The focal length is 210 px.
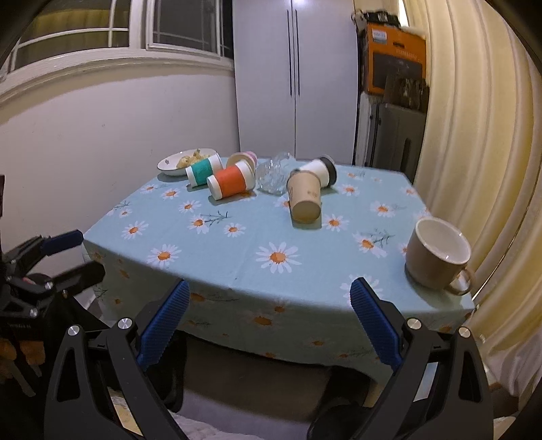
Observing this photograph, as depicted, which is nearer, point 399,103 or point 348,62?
point 399,103

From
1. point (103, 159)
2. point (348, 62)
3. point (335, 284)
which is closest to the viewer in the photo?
point (335, 284)

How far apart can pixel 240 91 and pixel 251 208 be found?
1.56 metres

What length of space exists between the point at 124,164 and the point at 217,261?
0.75 metres

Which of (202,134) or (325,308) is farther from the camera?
(202,134)

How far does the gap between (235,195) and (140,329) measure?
0.42m

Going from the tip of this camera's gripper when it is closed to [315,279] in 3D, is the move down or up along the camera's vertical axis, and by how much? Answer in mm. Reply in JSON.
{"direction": "down", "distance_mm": 37}

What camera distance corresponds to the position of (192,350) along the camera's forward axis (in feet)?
1.80

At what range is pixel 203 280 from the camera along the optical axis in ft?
0.89

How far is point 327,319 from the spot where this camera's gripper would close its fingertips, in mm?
158

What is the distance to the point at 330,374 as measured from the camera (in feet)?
1.56

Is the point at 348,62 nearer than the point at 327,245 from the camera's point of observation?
No

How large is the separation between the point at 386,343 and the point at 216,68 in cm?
171.5

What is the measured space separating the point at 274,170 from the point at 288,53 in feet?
4.82

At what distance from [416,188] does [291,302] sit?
4.157ft

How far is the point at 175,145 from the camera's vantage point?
102.2 centimetres

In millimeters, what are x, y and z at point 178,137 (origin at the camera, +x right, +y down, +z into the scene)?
(-515, -500, 1030)

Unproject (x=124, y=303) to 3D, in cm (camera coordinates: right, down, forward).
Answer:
(-36.9, 20.1, 41.1)

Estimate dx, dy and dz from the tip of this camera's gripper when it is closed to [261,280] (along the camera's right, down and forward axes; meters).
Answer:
(-0.010, 0.038, 0.141)

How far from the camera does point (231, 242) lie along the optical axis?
1.106 feet

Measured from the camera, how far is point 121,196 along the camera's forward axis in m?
0.73

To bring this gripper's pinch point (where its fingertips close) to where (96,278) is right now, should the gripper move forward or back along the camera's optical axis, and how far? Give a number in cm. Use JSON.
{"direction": "back", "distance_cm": 1.8}

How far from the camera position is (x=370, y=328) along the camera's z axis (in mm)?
83

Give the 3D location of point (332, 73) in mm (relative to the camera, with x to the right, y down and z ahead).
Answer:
(499, -1176, 1244)

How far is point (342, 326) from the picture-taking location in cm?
24.1

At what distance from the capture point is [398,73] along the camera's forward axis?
2.882 feet

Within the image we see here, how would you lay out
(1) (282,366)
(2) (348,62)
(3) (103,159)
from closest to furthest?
(1) (282,366) → (3) (103,159) → (2) (348,62)
